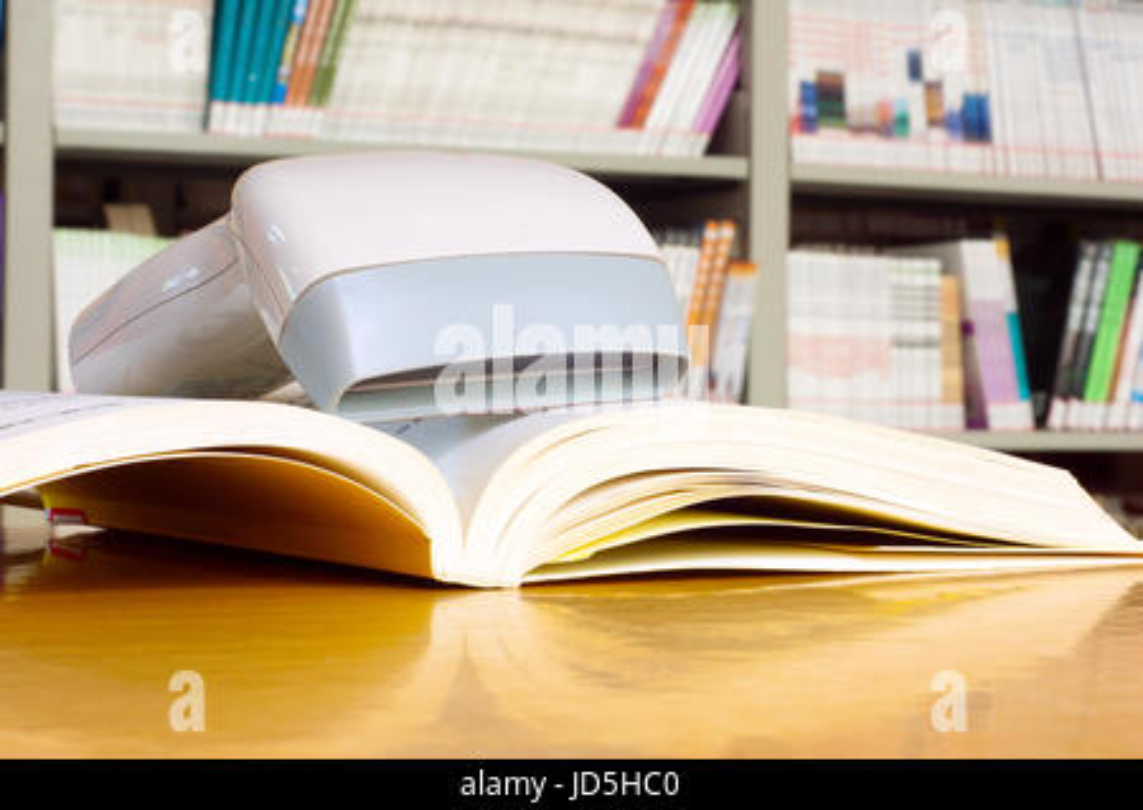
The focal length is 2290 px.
Of the wooden shelf @ 326,146 and the spot at pixel 168,435, the one in front from the camera's view is the spot at pixel 168,435.
The estimated depth of the book spine @ 1014,333 from the camera is 3.22 m.
Relative to the camera, the spot at pixel 311,77 sits at a depth of 2.87 m.
